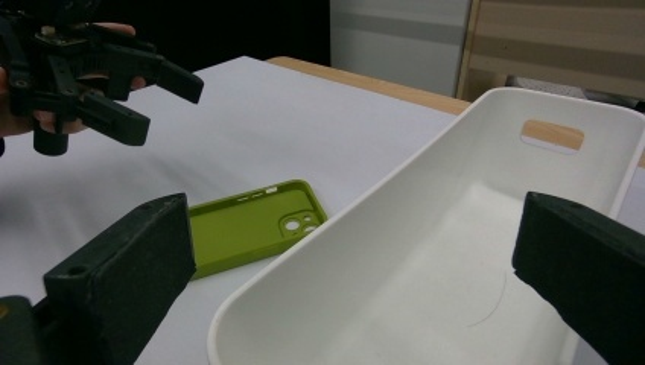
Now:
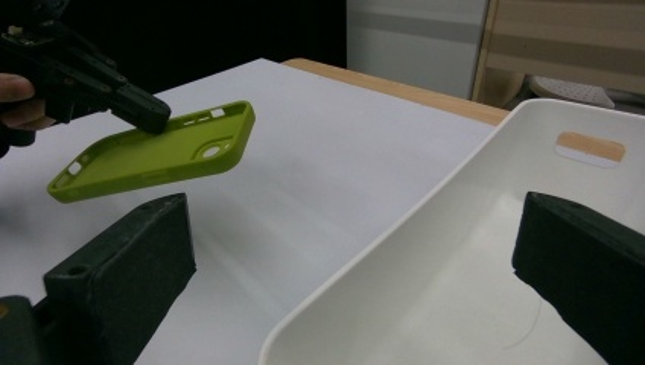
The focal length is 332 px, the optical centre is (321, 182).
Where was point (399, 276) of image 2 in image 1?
[363, 256]
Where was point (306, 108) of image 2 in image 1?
[286, 104]
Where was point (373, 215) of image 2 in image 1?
[347, 204]
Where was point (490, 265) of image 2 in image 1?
[458, 249]
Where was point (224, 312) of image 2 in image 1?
[195, 299]
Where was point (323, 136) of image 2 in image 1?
[302, 130]
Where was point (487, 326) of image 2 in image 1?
[453, 306]
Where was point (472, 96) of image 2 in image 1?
[456, 95]
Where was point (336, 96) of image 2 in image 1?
[317, 92]
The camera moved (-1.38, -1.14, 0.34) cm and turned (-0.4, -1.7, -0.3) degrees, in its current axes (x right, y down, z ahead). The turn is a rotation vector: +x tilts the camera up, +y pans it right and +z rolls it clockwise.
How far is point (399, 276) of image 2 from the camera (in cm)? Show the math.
Same point in image 1: (363, 256)
Lens distortion: small
With the camera's turn undone = (363, 256) rotated by (0.4, 1.7, 0.3) degrees = (373, 254)
Disparity in x = 373 - 399 = -26 px
Pixels from centre = 373 - 321 = 52 px
Depth = (focal length · move right - pixels from centre · move ahead) / disparity = (332 · (-1.38) - 52 · 0.34) / (-26) = (-458.16 - 17.68) / (-26) = -475.84 / (-26) = 18.3 cm
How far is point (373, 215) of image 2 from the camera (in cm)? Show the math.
Same point in image 1: (347, 204)
Lens distortion: small
With the camera's turn undone = (347, 204) rotated by (0.4, 1.7, 0.3) degrees = (357, 202)
Disparity in x = 357 - 373 = -16 px
Pixels from centre = 357 - 321 = 36 px
Depth = (focal length · move right - pixels from centre · move ahead) / disparity = (332 · (-1.38) - 36 · 0.34) / (-16) = (-458.16 - 12.24) / (-16) = -470.4 / (-16) = 29.4 cm
